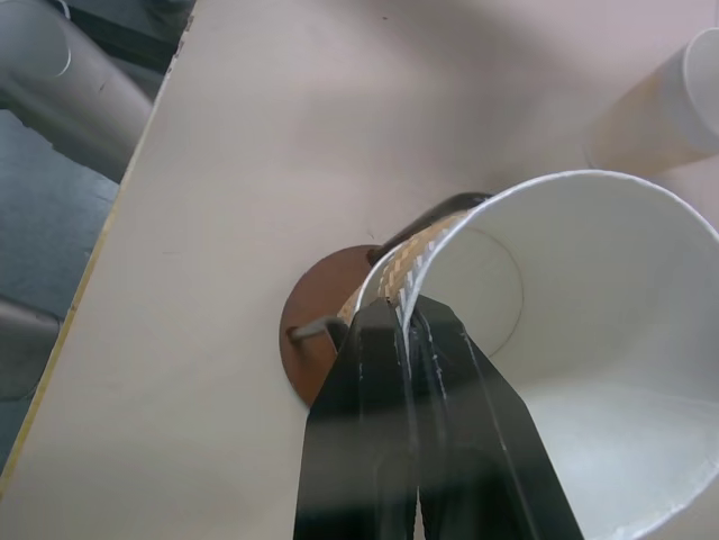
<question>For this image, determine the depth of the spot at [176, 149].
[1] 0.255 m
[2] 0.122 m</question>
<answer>[1] 0.255 m</answer>
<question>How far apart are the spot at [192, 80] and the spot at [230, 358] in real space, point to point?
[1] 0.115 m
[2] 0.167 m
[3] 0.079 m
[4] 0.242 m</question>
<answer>[2] 0.167 m</answer>
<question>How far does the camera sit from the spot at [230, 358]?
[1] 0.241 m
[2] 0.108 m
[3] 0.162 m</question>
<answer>[1] 0.241 m</answer>
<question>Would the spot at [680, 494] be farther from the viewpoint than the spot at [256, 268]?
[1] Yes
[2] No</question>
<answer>[2] No</answer>
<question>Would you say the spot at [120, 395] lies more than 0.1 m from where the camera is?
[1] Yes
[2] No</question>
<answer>[1] Yes</answer>
